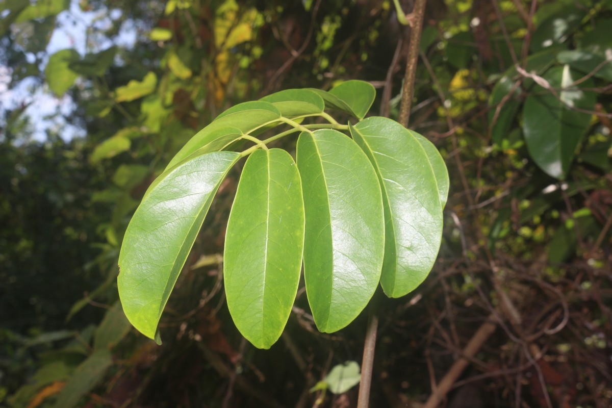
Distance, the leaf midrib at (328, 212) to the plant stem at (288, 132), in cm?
Estimated: 4.6 centimeters.
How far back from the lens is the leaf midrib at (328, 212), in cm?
Roughly 22.2 centimeters from the viewpoint.
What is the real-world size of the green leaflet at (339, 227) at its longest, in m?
My estimate is 0.077 meters.
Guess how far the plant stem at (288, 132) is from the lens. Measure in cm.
Looks like 24.7 centimeters.
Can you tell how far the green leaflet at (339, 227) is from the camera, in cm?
About 21.9 centimeters.
